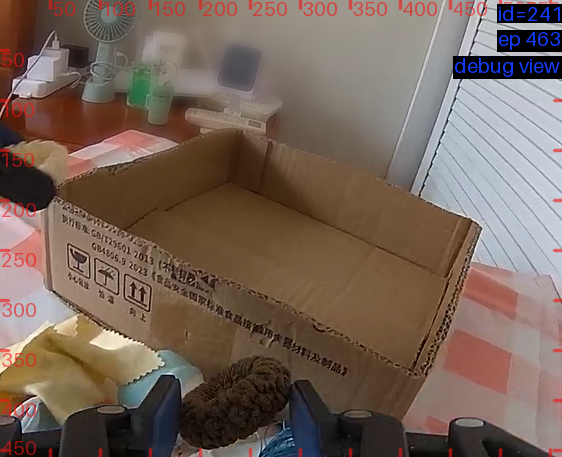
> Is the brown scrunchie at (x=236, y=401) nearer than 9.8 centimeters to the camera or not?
No
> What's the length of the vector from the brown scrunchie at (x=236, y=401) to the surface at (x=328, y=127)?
~102.4 centimeters
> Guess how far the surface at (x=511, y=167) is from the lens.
It's about 71.2 centimeters away.
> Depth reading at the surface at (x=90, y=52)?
Somewhere near 99.3 centimeters.
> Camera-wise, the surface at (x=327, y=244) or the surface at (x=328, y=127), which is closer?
The surface at (x=327, y=244) is closest.
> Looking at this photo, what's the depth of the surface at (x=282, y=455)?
About 23.9 centimeters from the camera.
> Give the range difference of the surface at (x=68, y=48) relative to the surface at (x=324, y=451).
82.8 centimeters farther.
